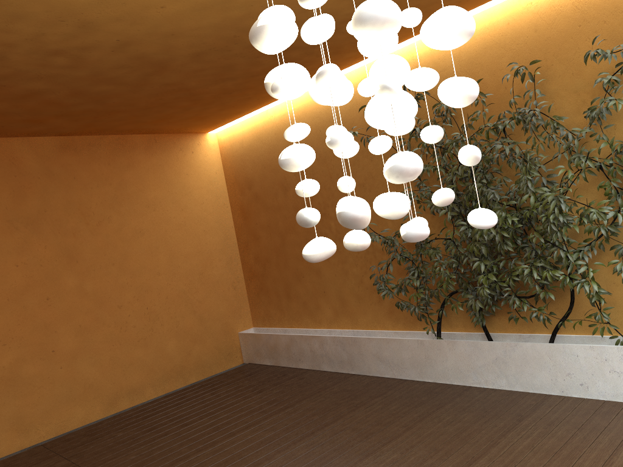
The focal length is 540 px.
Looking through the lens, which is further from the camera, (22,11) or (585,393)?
(585,393)

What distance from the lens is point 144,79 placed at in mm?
4379

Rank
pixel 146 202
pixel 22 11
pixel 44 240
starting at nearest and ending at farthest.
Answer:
pixel 22 11 < pixel 44 240 < pixel 146 202

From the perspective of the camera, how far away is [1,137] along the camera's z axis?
17.4 ft

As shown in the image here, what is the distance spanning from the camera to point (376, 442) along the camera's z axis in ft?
12.4

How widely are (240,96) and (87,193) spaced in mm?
1977

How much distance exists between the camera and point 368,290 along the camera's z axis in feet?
18.2

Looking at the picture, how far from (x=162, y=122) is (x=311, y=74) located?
6.06 ft

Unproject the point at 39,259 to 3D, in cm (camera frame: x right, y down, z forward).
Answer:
(-273, 26, 542)

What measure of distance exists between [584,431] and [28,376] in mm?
4827

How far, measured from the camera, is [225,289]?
22.5 ft

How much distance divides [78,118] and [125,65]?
1.48 meters

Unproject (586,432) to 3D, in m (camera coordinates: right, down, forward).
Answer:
(1.71, 1.24, 3.35)

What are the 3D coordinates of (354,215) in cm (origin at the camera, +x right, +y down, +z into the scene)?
(11, -5, 144)

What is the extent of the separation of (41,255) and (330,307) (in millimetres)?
3044

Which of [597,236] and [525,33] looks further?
[525,33]

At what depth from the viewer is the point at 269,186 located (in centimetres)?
643

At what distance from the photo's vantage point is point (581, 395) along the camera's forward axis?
3.89 meters

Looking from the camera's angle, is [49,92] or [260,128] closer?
[49,92]

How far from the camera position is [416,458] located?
3.44 m

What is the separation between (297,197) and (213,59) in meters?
2.22

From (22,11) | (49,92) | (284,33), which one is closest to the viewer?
(284,33)

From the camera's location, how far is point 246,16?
348cm
